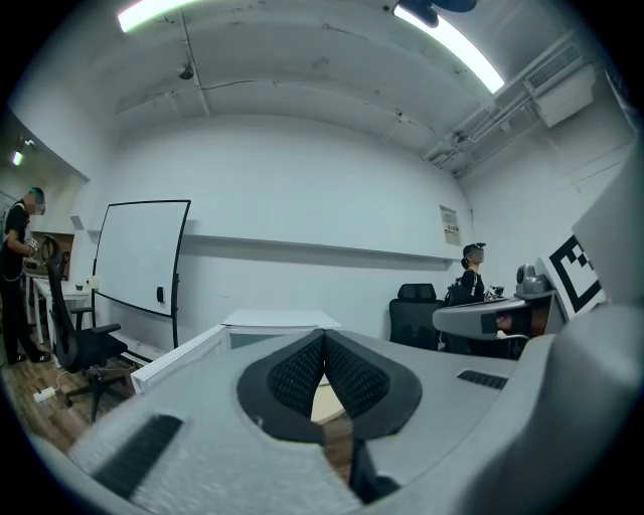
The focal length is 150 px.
[request] Where along the depth axis is the microwave at (265, 326), counting from the camera? Give it in centimeters. Answer in JSON.
[reply] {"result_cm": 48.2}
[request] Where along the depth axis is the spot at pixel (341, 127), counting from the camera? Give it in centimeters. Answer in JSON.
[reply] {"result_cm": 157.7}
[request] Where along the depth axis is the spot at pixel (274, 342), counting from the camera? Give it in centimeters. Answer in JSON.
[reply] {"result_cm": 8.4}
[request] Where along the depth axis is the spot at pixel (308, 185), counting from the camera? Give it in centimeters. Answer in JSON.
[reply] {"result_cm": 132.4}
[request] Where along the depth axis is the spot at pixel (452, 266), counting from the camera? Give it in centimeters. Answer in JSON.
[reply] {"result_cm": 168.3}
[request] Where along the depth axis is the spot at pixel (198, 245), counting from the camera? Give it in centimeters. Answer in JSON.
[reply] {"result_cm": 117.4}
